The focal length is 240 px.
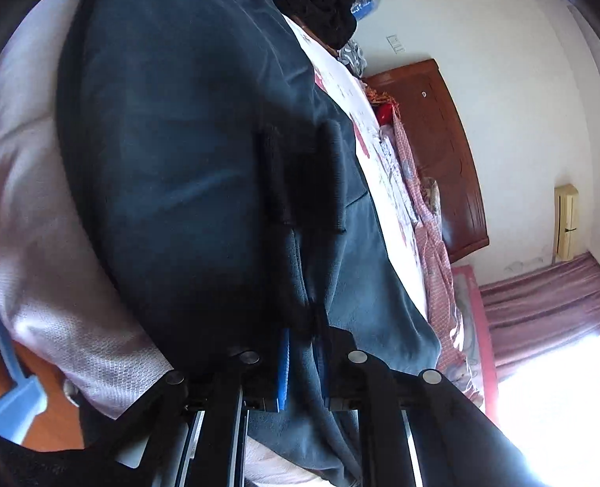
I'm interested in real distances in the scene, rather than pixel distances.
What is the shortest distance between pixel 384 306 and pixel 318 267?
0.393ft

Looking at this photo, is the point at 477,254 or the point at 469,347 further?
the point at 477,254

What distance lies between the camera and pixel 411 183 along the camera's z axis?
45.90 inches

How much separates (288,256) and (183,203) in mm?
57

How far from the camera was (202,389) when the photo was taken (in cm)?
6.3

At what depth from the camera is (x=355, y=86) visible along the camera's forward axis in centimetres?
81.8

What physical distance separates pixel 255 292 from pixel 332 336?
0.041 m

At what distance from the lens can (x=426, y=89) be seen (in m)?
1.414

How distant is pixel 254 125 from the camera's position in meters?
0.125

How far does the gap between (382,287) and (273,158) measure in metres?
0.163

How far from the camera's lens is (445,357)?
665 millimetres

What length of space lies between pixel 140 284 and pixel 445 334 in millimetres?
918

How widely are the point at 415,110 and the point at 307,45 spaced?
1590 millimetres

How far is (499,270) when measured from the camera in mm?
1985

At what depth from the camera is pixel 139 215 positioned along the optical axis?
69 millimetres

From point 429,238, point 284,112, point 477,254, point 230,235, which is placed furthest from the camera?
point 477,254

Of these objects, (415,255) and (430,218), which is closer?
(415,255)

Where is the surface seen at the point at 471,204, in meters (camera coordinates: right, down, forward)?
(1.525, -0.366, 1.748)

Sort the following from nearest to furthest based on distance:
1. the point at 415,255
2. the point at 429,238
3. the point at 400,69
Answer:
the point at 415,255, the point at 429,238, the point at 400,69

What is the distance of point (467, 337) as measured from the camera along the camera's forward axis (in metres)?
1.321

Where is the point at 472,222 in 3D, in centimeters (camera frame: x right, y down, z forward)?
(159.3, -20.5, 182.3)

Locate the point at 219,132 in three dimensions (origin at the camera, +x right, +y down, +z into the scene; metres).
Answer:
(-0.040, -0.055, 0.106)

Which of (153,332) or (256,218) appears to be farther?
(256,218)
